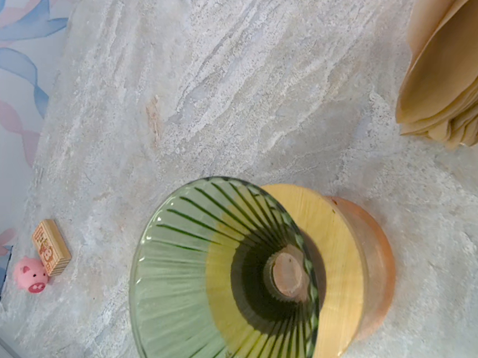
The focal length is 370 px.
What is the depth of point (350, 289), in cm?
19.0
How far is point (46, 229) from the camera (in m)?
0.452
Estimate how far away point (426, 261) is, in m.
0.267
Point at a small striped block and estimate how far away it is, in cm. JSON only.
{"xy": [52, 249], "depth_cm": 44.0}
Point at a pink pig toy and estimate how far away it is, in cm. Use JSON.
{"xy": [30, 274], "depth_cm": 43.9}
